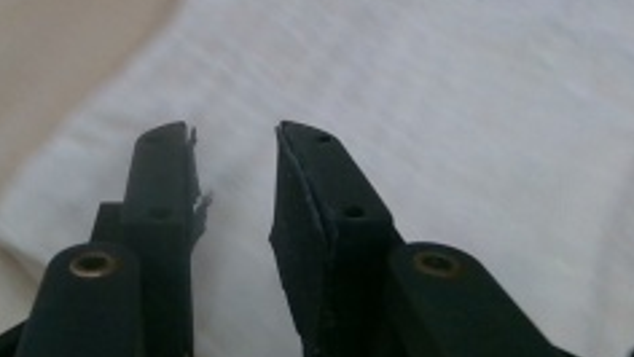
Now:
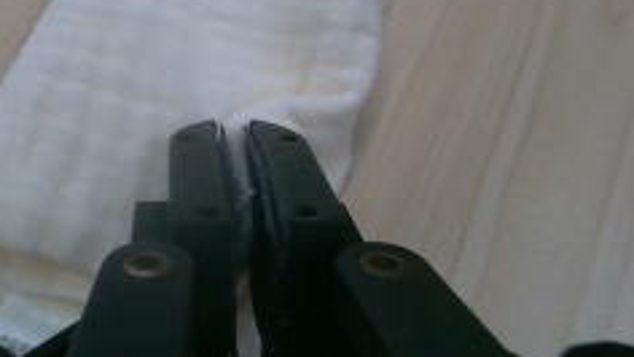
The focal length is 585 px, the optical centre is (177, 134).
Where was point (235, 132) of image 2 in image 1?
hidden
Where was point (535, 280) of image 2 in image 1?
out of view
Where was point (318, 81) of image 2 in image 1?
hidden
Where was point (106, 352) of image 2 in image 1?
on the gripper
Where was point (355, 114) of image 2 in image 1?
hidden
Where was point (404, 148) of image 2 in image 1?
hidden
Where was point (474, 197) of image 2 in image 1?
out of view
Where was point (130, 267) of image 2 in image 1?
on the gripper
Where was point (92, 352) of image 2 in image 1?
on the gripper
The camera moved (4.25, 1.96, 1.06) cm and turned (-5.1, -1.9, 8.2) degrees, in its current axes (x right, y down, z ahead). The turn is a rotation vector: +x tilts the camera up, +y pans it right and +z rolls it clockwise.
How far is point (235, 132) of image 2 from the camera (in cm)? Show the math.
Same point in image 1: hidden, so can't triangulate
Estimated depth ≈ 10.2 cm
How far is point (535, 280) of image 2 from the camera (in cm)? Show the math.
Same point in image 1: out of view, so can't triangulate
Estimated depth ≈ 11.5 cm
